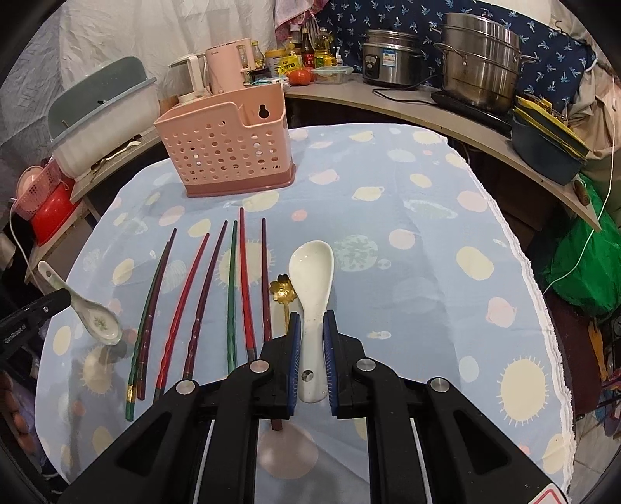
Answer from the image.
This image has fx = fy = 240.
3D distance between the curved counter near 446,113 and the small gold spoon near 284,292:
71.5 cm
3D distance between the pink perforated utensil holder near 229,151 and the surface at 257,310:
21.7 cm
3D distance between the surface at 356,168 and the surface at 276,315:
25.6 cm
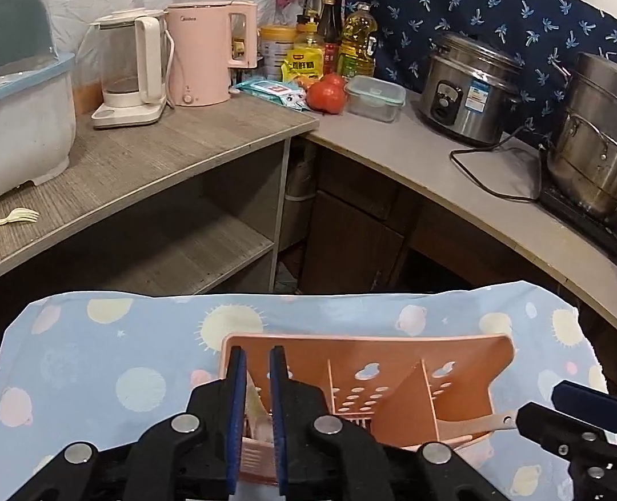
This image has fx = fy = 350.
3D distance between the surface at 67,47 and the rice cooker near 468,87:
89.3 cm
3D distance between the tomato near 325,94 and the surface at 215,265:
48.7 cm
3D distance between the surface at 348,228 and the pink three-compartment utensil holder near 475,351:
72.2 cm
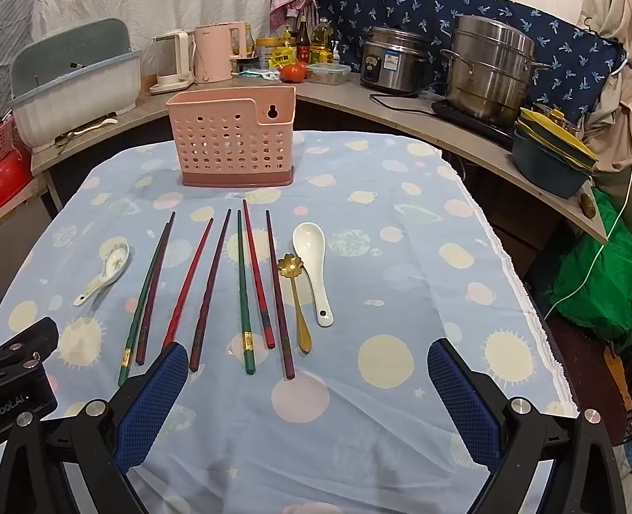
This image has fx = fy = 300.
3D distance between the curved counter near 353,103 and the rice cooker near 395,59:
29.5 cm
3D distance between the surface at 336,378 and the surface at 117,281:
27.5 cm
3D distance between the surface at 432,277 and the surface at 468,30:
78.4 cm
